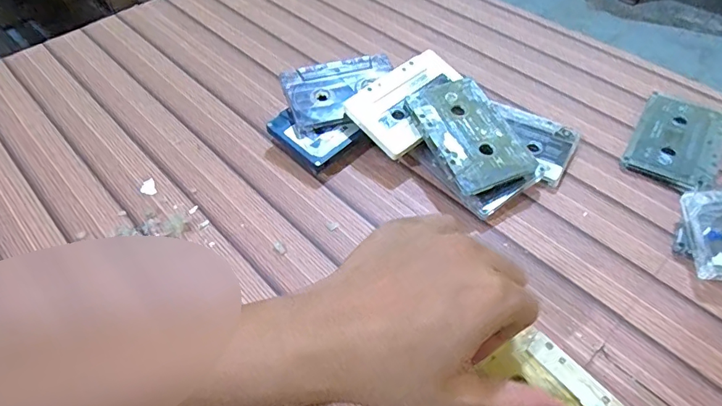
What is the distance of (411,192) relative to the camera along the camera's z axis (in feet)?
1.20

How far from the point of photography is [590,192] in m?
0.36

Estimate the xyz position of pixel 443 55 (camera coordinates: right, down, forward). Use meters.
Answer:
(0.087, -0.154, 0.482)

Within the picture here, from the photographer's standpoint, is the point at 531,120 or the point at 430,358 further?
the point at 531,120

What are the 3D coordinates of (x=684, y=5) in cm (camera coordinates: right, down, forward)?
(137.5, -83.9, 196.8)

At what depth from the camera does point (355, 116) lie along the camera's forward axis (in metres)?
0.38

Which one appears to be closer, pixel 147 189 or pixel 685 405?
pixel 685 405

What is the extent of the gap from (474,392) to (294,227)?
0.577 feet

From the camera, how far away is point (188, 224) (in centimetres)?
34.5

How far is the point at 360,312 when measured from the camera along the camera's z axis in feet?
0.71

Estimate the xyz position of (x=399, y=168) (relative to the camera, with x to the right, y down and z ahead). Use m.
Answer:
(0.032, -0.028, 0.381)

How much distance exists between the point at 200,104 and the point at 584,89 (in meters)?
0.37

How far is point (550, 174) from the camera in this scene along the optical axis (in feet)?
1.18

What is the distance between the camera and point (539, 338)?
0.897 ft

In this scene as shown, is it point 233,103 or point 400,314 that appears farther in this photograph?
point 233,103

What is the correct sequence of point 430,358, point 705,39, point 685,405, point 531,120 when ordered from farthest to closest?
point 705,39
point 531,120
point 685,405
point 430,358

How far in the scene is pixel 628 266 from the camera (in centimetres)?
31.7

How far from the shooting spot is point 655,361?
0.28 metres

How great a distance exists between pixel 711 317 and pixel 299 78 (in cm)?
34.4

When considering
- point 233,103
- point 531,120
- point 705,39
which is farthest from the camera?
point 705,39

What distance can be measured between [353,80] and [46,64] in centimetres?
33.2

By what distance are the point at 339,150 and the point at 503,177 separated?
0.13 metres

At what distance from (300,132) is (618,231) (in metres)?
0.25
